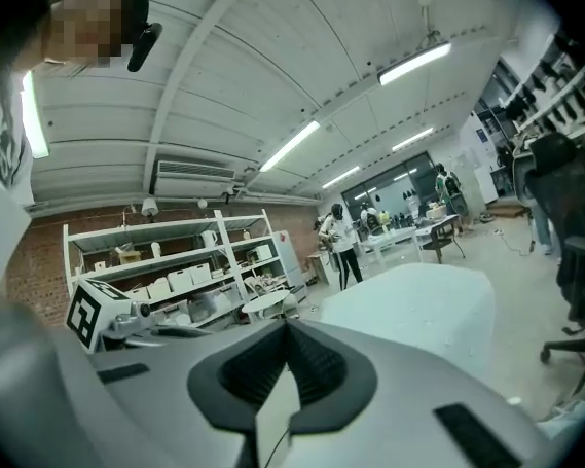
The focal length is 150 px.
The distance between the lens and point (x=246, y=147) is 239 cm.
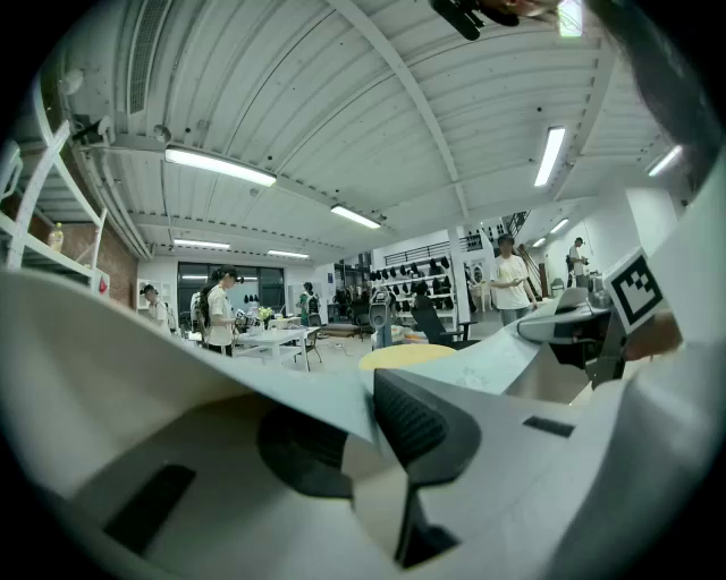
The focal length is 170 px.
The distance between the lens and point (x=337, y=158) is 187 cm.
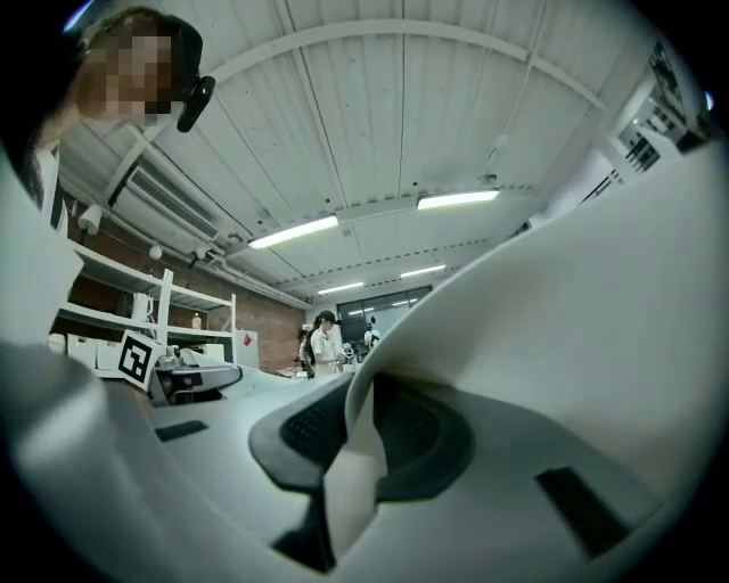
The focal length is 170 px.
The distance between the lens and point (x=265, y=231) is 235 cm.
